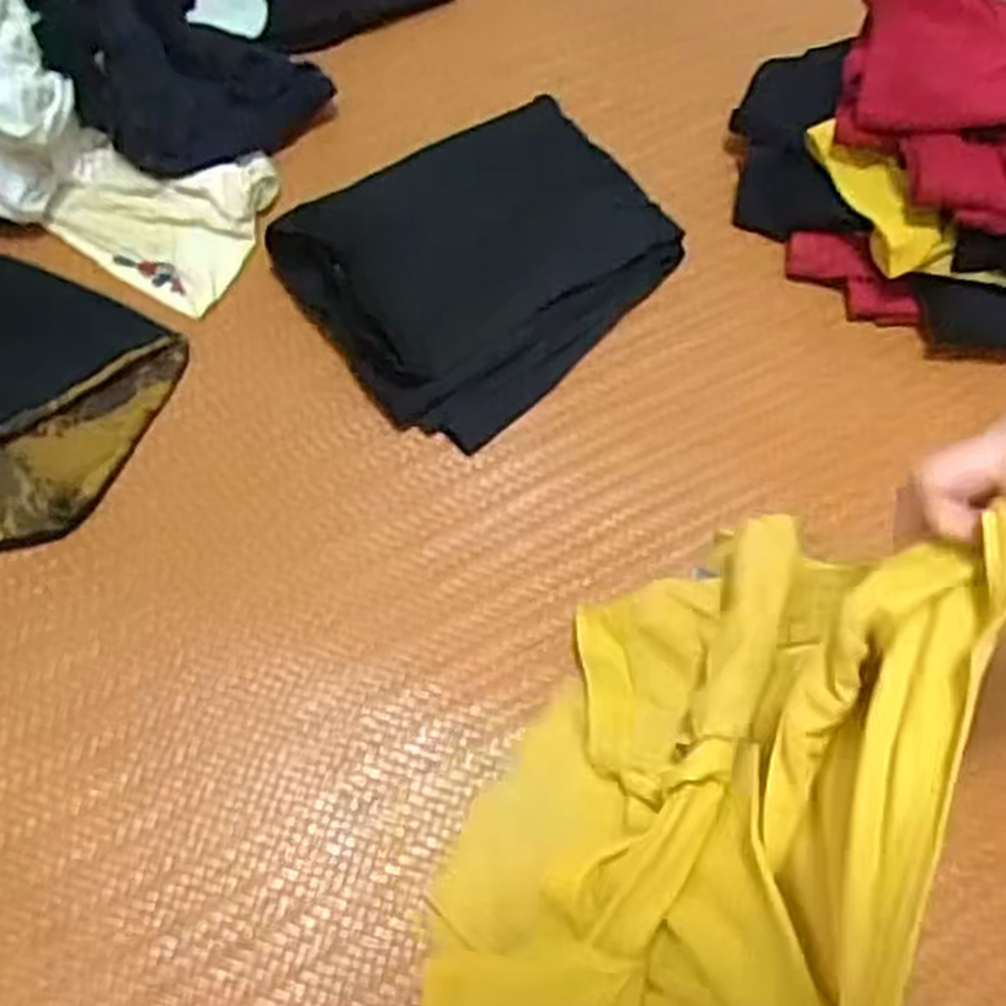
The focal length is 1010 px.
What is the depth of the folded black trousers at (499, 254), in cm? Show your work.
Opposite edges: (344, 361), (607, 151)
Actual size ~ 22.2 cm
Apparent size = sqrt((607 - 344)**2 + (361 - 151)**2) = 337 px
Distance = focal length * actual size / apparent size = 1010 * 22.2 / 337 = 66.5 cm
